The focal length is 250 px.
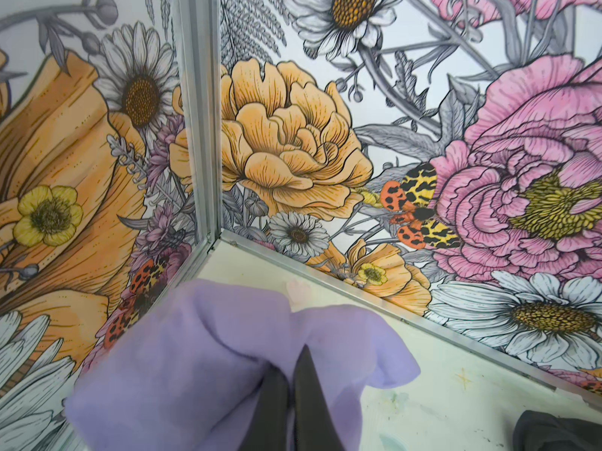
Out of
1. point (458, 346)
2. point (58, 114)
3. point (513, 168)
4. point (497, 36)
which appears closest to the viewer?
point (58, 114)

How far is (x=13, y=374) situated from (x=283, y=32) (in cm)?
44.9

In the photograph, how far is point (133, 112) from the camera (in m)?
0.272

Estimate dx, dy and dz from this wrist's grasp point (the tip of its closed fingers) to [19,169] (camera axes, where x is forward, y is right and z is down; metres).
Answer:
(0.093, -0.216, -0.089)

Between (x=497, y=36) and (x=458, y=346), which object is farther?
(x=458, y=346)

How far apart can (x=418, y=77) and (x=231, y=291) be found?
0.986ft

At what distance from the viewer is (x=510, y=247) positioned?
387mm

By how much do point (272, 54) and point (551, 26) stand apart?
275 mm

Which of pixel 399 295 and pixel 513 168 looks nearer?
pixel 513 168

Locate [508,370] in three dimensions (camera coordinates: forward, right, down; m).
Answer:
(0.531, 0.413, 0.269)

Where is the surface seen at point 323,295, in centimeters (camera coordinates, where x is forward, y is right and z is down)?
(51.8, 4.3, 13.2)

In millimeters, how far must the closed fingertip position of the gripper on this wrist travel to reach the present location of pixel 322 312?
23

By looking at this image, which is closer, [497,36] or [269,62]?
[497,36]

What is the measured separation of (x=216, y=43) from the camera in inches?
12.50

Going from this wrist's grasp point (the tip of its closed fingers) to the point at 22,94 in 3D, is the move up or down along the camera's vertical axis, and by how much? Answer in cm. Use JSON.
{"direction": "up", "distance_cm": 13.7}

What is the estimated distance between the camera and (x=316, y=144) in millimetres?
376

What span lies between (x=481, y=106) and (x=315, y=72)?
0.628 ft

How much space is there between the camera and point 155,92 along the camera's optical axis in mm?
291

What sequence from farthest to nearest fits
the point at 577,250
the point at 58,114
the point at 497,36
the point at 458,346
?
the point at 458,346 > the point at 577,250 > the point at 497,36 > the point at 58,114

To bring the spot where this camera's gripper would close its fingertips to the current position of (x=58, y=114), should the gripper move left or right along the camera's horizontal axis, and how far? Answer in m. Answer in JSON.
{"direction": "left", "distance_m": 0.198}

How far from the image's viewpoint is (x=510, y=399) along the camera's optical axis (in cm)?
48.0

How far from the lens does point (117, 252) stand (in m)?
0.331

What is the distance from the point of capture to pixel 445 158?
13.10 inches

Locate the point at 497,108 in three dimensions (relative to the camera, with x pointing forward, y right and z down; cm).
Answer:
(28.1, 21.3, -12.0)

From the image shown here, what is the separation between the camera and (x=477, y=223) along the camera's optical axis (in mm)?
378

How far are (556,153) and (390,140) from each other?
176mm

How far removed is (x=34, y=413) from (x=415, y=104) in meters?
0.572
